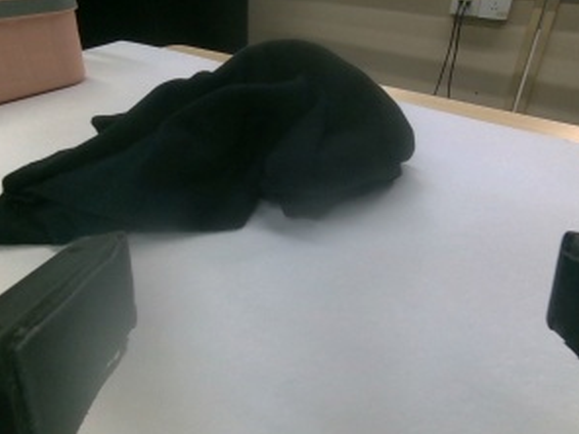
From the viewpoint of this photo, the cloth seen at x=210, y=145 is 25.5 cm away.
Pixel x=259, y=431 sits 15.5 cm from the camera.
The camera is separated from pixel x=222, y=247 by 24.1 cm.
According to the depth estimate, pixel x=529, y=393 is 16.5 cm from the camera.
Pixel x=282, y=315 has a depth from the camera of 20.0 cm.
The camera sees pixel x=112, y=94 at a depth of 44.4 cm.
